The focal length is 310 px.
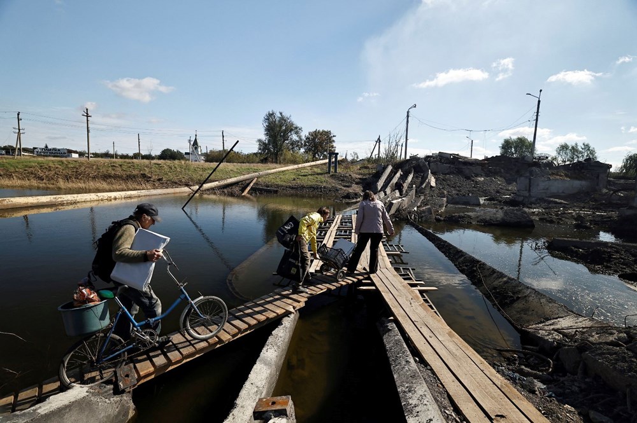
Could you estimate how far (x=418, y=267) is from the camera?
9.31 meters

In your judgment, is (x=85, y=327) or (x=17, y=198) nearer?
(x=85, y=327)

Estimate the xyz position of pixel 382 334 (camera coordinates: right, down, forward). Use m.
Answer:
(1.01, 1.93, 4.82)

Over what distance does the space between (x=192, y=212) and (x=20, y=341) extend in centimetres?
1196

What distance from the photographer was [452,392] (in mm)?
3164

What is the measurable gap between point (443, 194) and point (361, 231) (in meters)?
22.2

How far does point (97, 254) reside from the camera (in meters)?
3.34

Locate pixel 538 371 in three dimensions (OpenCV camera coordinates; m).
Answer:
(3.06, 2.23, 4.25)

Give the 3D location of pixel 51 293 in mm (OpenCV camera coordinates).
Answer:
(-5690, 1754, 6539)

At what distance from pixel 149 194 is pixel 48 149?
68149mm

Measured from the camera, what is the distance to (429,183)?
85.3ft

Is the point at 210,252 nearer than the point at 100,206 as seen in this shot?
Yes

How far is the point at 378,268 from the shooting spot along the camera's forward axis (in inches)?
281

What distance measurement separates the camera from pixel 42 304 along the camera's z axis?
6082 mm

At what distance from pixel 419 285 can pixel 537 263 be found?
5.58m

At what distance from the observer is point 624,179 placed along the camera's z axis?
29641 millimetres

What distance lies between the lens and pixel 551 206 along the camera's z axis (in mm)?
21828

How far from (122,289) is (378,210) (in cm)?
452

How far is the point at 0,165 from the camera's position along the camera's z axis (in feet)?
78.5

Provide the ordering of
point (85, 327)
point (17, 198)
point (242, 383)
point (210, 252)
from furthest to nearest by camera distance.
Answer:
point (17, 198) > point (210, 252) > point (242, 383) > point (85, 327)

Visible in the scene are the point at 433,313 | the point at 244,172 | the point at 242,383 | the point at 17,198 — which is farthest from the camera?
the point at 244,172

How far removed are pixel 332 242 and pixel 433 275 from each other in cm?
327

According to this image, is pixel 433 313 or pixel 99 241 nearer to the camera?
pixel 99 241
